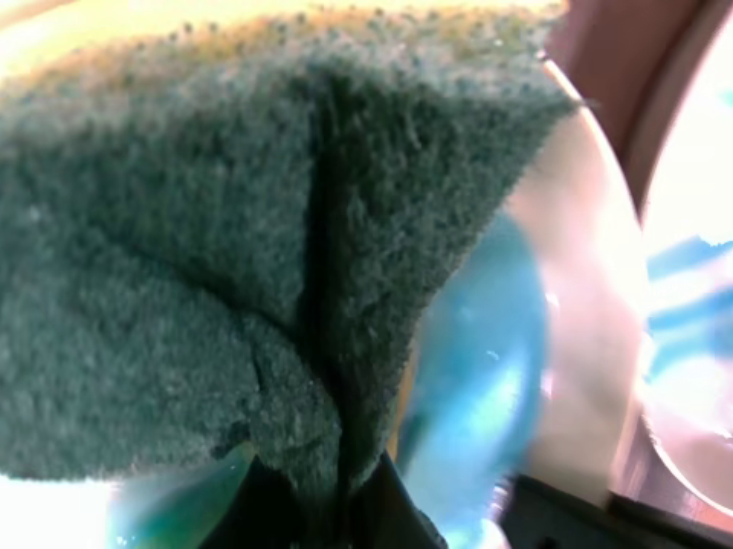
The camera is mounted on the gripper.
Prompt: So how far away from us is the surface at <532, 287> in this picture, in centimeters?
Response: 13.0 cm or so.

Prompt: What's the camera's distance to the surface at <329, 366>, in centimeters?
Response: That's 8.8 cm.

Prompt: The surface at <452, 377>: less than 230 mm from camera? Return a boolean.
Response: True

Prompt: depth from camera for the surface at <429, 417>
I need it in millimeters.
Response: That's 122 mm.

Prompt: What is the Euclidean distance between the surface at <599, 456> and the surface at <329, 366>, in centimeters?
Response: About 9.5 cm, straight-line.

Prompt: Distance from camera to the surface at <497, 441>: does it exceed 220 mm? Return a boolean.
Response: False

